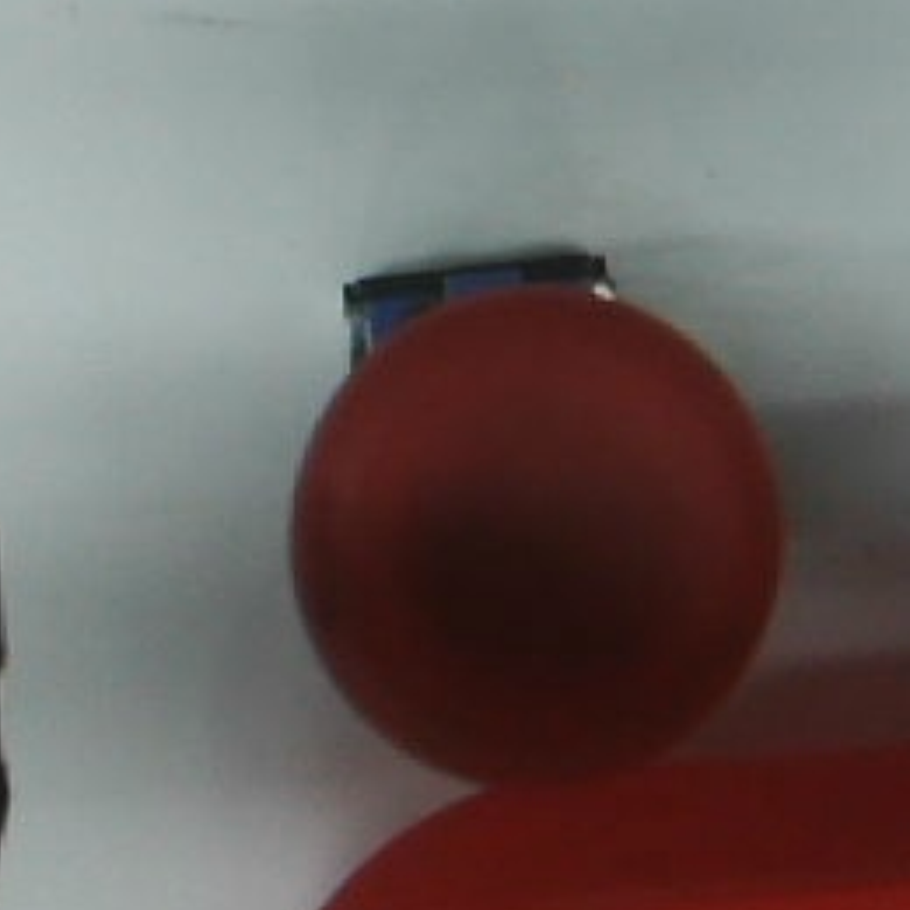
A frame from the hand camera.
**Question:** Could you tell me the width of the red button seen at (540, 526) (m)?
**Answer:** Approximately 0.039 metres

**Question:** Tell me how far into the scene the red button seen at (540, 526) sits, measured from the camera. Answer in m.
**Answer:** Approximately 0.135 metres

